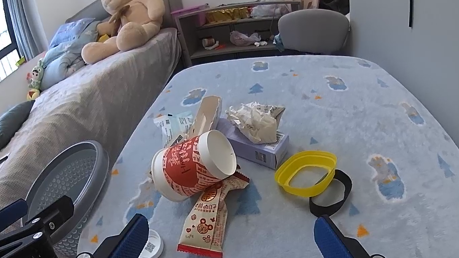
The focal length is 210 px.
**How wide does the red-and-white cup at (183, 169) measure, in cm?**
Something like 5.6cm.

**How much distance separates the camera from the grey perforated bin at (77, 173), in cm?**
41.8cm.

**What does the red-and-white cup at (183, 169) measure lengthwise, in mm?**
It measures roughly 99mm.

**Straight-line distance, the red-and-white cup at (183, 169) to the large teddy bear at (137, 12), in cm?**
167.6cm or so.

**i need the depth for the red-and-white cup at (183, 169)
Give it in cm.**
The red-and-white cup at (183, 169) sits about 21.1cm away.

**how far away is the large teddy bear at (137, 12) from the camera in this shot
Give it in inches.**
It's 47.2in away.

